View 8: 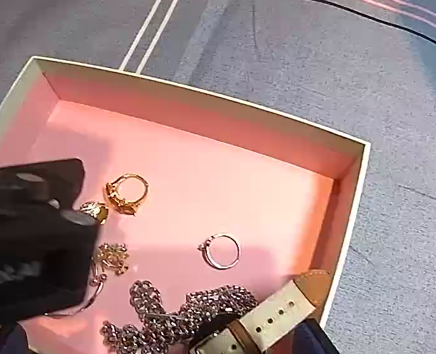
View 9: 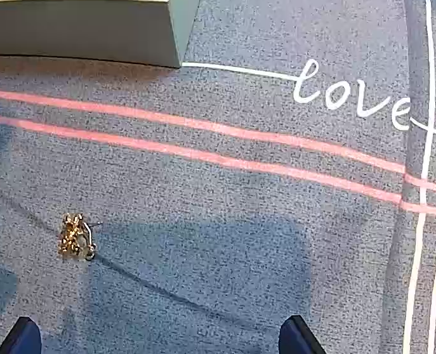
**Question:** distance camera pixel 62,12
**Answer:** 151 mm.

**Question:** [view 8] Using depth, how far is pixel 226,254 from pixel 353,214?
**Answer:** 76 mm.

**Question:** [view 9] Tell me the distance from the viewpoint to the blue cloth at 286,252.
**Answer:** 157 mm.

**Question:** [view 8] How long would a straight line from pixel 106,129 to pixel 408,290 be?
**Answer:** 211 mm.

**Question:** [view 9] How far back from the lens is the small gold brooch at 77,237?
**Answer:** 158 mm.

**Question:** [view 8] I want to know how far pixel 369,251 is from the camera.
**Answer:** 212 mm.

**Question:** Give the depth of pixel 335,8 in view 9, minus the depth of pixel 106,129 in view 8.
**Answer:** -47 mm.

